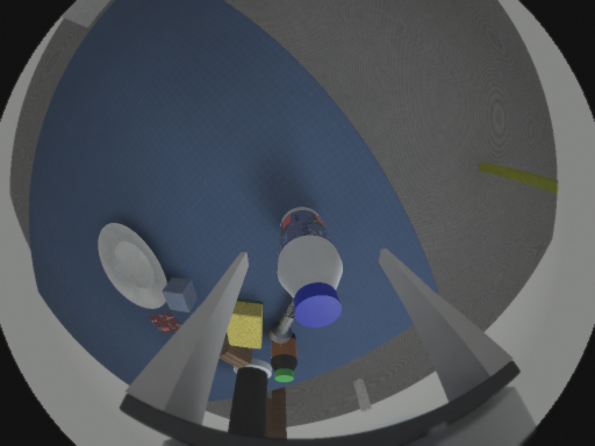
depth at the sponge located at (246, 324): 10.4in
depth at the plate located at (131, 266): 10.3in
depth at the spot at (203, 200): 9.3in
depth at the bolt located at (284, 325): 11.1in
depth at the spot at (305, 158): 8.9in
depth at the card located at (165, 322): 12.4in
